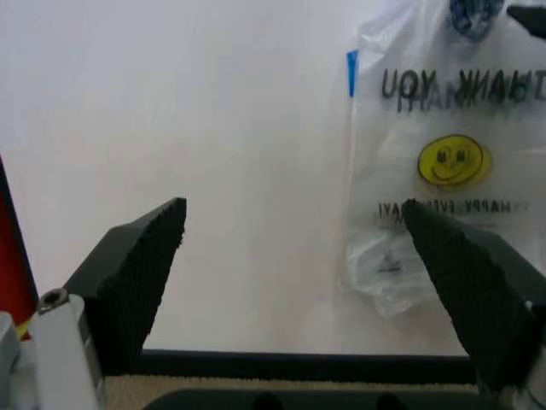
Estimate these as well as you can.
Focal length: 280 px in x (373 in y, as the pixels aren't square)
1. How distant is the spot at pixel (370, 218) from the spot at pixel (496, 159), in mm?
About 209 millimeters
2. How far away does the spot at pixel (370, 218) sit from the point where this was shot, in mm?
About 433 millimeters
3. Please tell me whether the spot at pixel (34, 199) or the spot at pixel (526, 213) is farther from the camera.
The spot at pixel (34, 199)
4. Can you tell how far the spot at pixel (213, 120) is from the camera, in mm?
About 474 millimeters
5. In this picture, how far from the camera is the spot at pixel (240, 202), in mm?
About 508 millimeters
6. which is nearer, the spot at pixel (496, 159) or the spot at pixel (380, 345)
The spot at pixel (496, 159)
